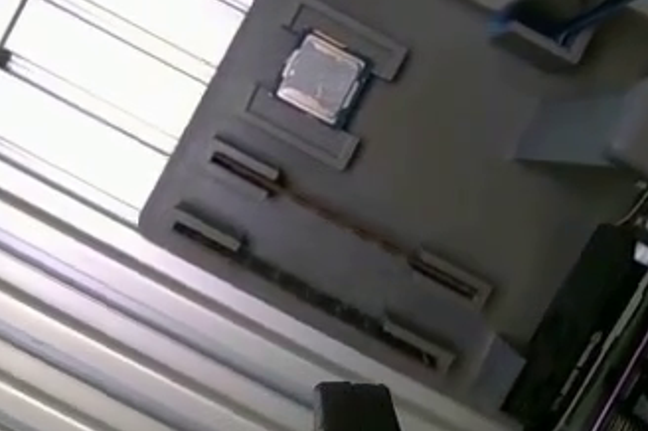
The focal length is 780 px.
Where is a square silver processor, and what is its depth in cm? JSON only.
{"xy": [321, 80], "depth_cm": 35.7}
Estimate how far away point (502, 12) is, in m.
0.35
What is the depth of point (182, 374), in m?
0.38
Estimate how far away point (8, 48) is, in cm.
37.4
